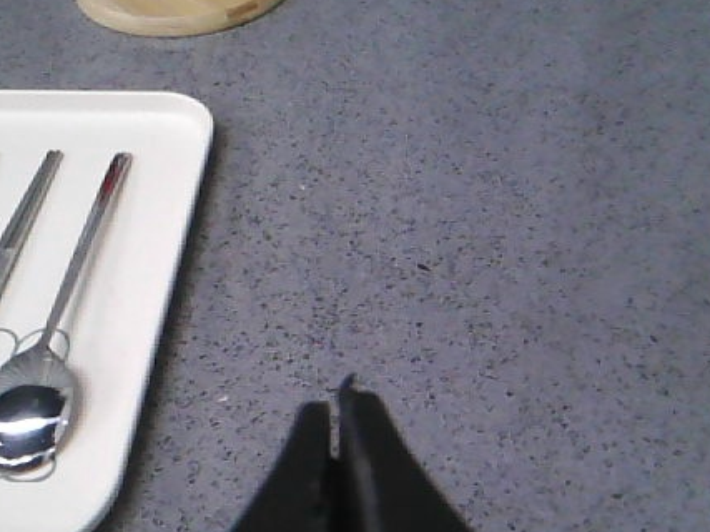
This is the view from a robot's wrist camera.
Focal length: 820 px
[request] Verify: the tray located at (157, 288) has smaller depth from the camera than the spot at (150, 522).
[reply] no
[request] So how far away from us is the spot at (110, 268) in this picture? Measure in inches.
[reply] ~14.7 in
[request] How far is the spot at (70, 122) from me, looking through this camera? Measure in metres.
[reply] ~0.449 m
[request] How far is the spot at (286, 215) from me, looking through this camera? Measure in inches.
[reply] ~15.7 in
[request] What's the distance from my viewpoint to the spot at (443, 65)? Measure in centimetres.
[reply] ~48.5 cm
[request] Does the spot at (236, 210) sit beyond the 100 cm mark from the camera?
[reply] no
